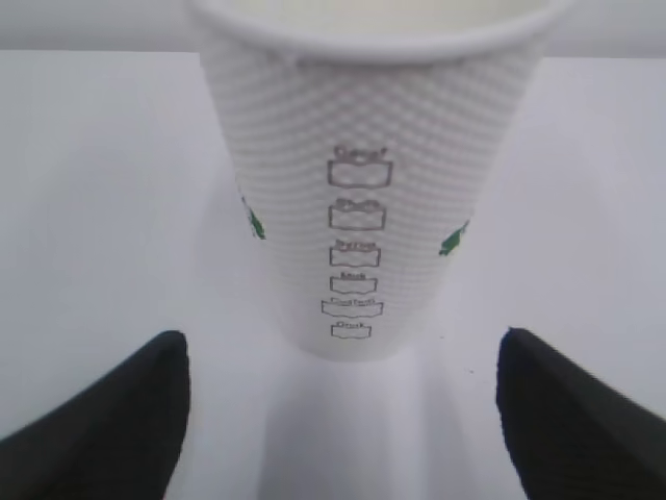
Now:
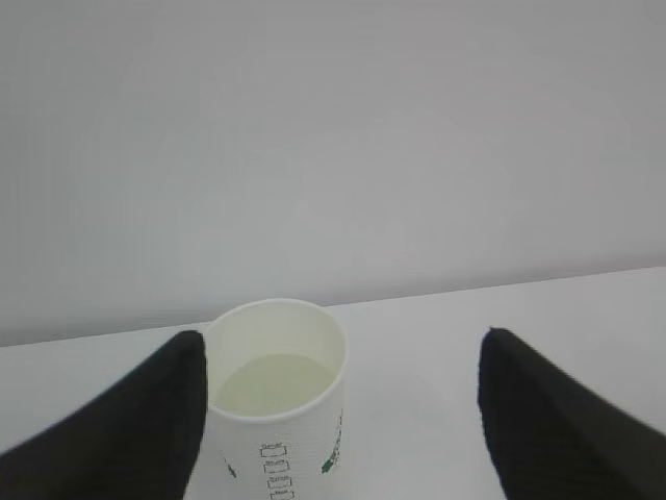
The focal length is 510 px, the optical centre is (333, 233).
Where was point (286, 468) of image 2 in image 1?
[378, 224]
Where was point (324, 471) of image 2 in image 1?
[443, 252]
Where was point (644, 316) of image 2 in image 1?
out of view
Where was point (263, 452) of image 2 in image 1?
[336, 172]
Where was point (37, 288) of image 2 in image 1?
out of view
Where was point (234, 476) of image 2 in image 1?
[261, 236]
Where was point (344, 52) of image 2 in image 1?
out of view
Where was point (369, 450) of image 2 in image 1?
[486, 249]
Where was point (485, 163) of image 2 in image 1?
out of view
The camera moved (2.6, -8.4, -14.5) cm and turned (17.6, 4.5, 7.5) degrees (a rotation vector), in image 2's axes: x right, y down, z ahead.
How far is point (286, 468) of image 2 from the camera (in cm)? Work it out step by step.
Same point in image 1: (378, 224)
Lens distortion: small
With the camera's turn undone = (378, 224) rotated by (-17.6, -4.5, -7.5) degrees = (348, 381)
Disparity in y = 381 - 468 = -87 px
Pixels from centre = 381 - 233 = 148 px
Depth = (focal length × move down - pixels from centre × move ahead) / disparity = (510 × (-8.4) - 148 × (-14.5)) / (-87) = (-4284 - (-2146)) / (-87) = -2138 / (-87) = 24.6 cm
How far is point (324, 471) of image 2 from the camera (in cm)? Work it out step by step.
Same point in image 1: (443, 252)
Lens distortion: small
With the camera's turn undone = (443, 252) rotated by (-17.6, -4.5, -7.5) degrees = (419, 401)
Disparity in x = 419 - 324 = 95 px
Pixels from centre = 419 - 333 = 86 px
Depth = (focal length × move right - pixels from centre × move ahead) / disparity = (510 × 2.6 - 86 × (-14.5)) / 95 = (1326 - (-1247)) / 95 = 2573 / 95 = 27.1 cm
